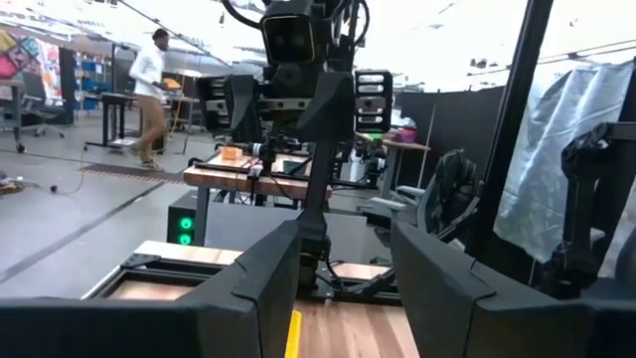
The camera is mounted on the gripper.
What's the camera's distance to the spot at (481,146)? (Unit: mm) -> Around 3124 mm.
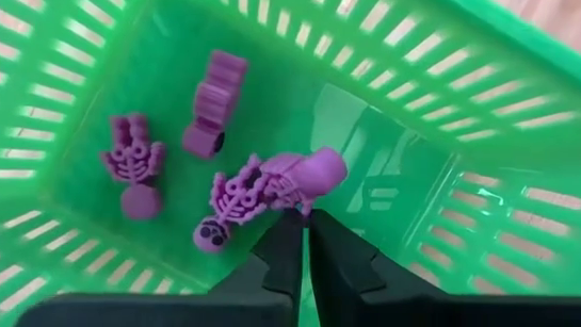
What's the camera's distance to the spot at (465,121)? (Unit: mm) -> Around 103 mm.
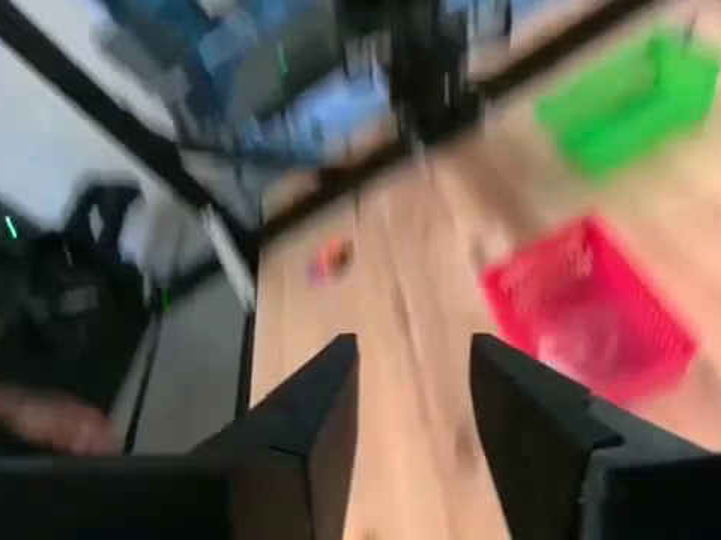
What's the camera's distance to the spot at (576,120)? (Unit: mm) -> Around 560 mm.
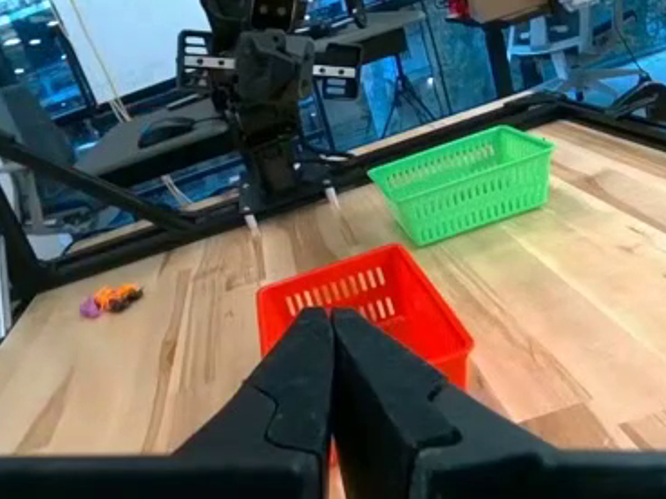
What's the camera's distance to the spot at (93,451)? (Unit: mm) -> Around 408 mm.
